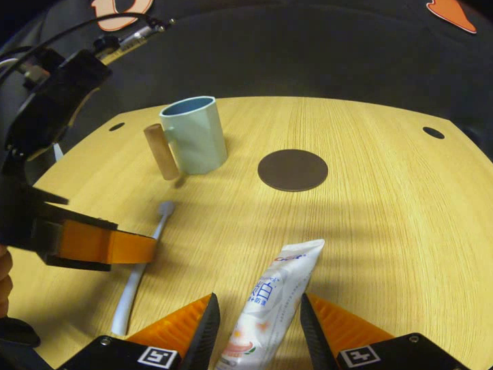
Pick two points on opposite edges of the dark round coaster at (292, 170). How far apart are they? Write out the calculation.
Real size ≈ 9.4 cm
Edge pixels: (258, 170), (327, 170)
Size in pixels = 327 − 258 = 69 px
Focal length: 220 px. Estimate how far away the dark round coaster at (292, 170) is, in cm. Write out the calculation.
Depth = focal length × real size ÷ size in pixels = 220 × 9.4 ÷ 69 = 30.0 cm
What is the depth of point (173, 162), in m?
0.254
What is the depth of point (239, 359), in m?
0.105
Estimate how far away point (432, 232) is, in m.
0.192
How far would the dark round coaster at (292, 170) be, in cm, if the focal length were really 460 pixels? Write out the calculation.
Depth = focal length × real size ÷ size in pixels = 460 × 9.4 ÷ 69 = 62.7 cm
